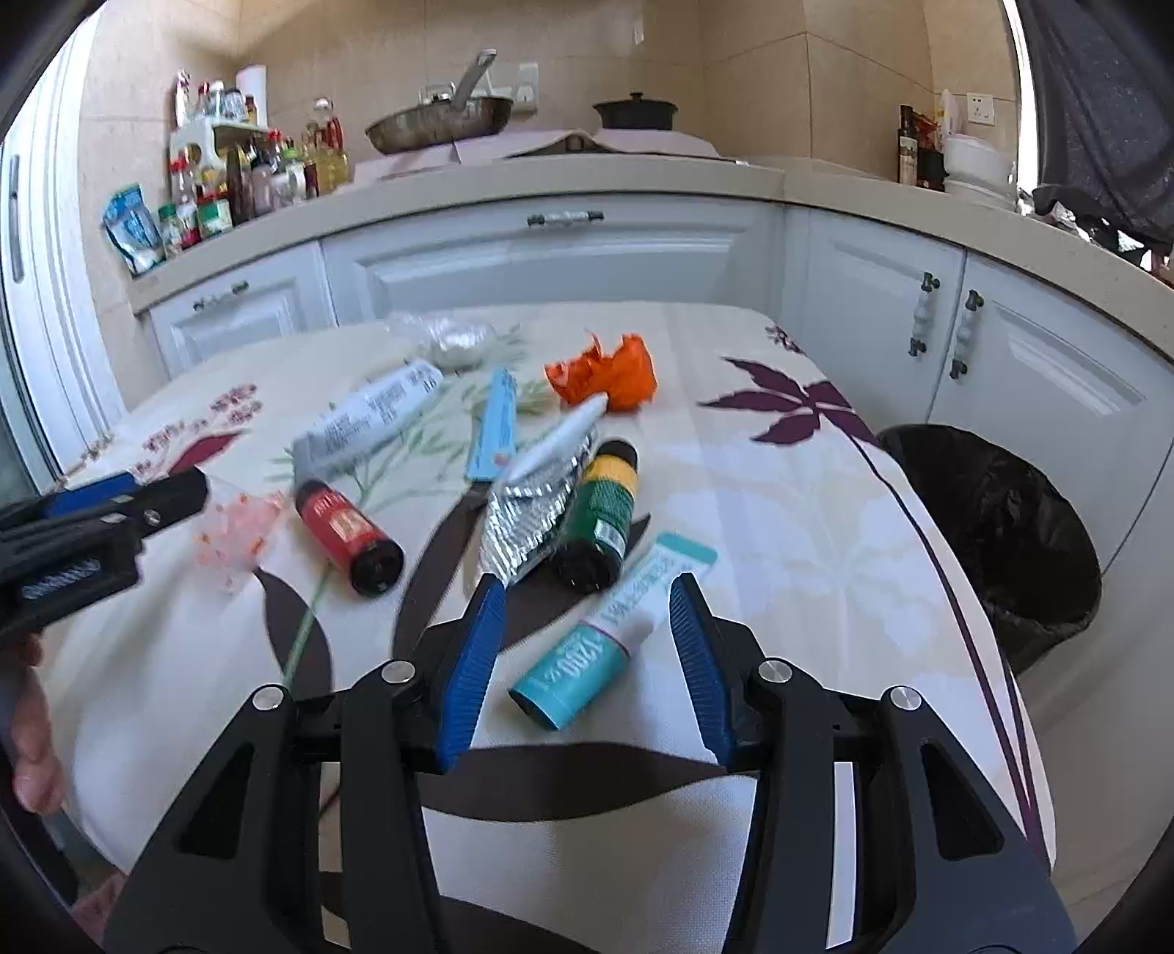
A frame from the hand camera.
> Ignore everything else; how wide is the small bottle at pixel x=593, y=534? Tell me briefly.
0.9 inches, roughly.
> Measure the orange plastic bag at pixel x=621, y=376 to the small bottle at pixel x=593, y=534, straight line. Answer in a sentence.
The distance is about 4.8 inches.
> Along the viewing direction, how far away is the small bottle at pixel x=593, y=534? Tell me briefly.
5.6 inches from the camera.
